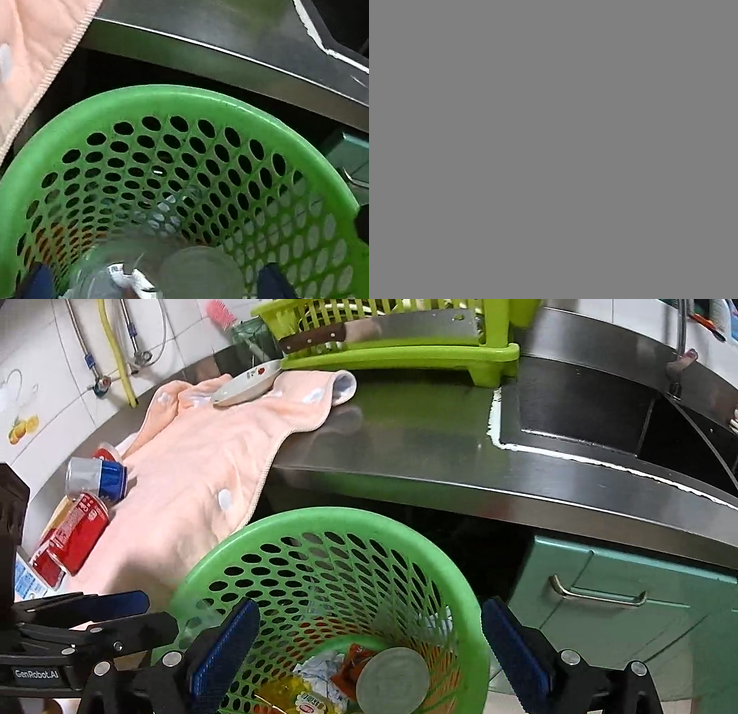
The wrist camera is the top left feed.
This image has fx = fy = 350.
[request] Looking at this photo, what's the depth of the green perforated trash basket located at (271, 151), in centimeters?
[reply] ~28.5 centimeters.
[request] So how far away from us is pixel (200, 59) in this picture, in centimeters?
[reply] ~26.7 centimeters.
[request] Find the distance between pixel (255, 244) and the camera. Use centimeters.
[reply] ~34.0 centimeters.
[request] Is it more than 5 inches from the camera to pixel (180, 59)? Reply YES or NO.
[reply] YES.
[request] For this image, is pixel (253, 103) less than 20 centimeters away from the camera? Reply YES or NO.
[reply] NO.
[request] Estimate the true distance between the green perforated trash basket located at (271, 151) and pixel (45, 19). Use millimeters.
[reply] ~201 millimeters.
